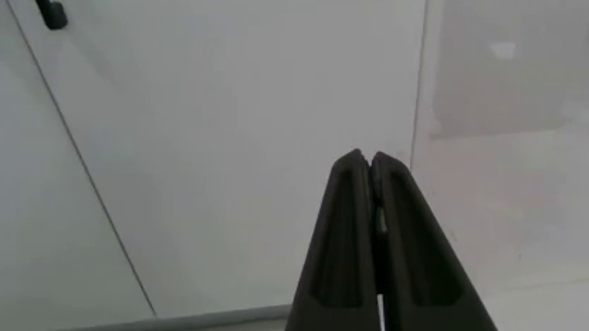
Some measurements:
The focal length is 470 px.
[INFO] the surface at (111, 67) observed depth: 463 millimetres
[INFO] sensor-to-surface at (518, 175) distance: 1084 millimetres
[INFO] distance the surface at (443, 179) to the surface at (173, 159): 748 millimetres
